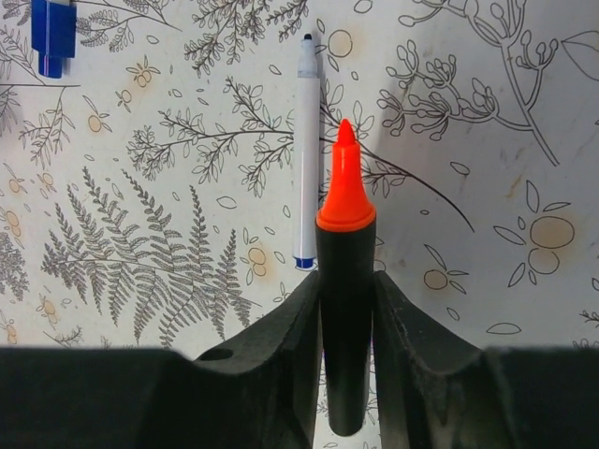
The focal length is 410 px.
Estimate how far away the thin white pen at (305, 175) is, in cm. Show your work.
Physical size ≈ 8.9 cm
Edges: (304, 268), (308, 34)
Size in pixels = √((308 − 304)² + (268 − 34)²) = 234 px
Distance = focal length × physical size ÷ size in pixels = 410 × 8.9 ÷ 234 = 15.6 cm
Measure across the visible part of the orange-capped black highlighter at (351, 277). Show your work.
Physical size ≈ 1.6 cm
Edges: (319, 277), (372, 277)
Size in pixels = 372 − 319 = 53 px
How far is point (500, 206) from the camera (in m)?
0.133
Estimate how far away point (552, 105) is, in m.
0.119
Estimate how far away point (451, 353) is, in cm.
7.3
